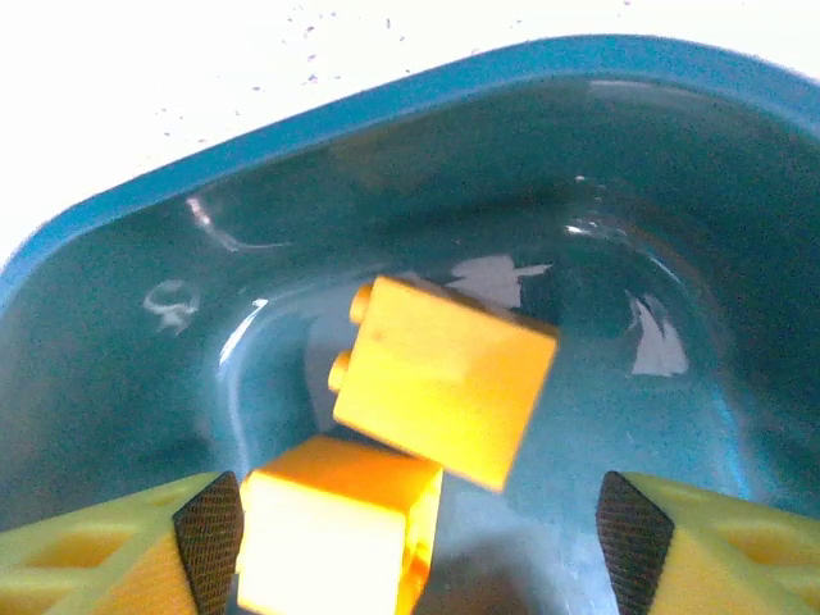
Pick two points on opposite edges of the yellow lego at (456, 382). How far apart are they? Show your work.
Physical size ≈ 3.8 cm
Edges: (355, 343), (531, 411)
Size in pixels = √((531 - 355)² + (411 - 343)²) = 189 px
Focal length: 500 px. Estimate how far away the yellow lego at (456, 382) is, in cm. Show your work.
Depth = focal length × physical size / size in pixels = 500 × 3.8 / 189 = 10.1 cm
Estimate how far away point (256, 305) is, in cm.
13.9
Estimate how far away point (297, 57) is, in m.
0.143
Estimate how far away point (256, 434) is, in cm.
14.7
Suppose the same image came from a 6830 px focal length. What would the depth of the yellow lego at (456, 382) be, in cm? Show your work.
Depth = focal length × physical size / size in pixels = 6830 × 3.8 / 189 = 137.3 cm
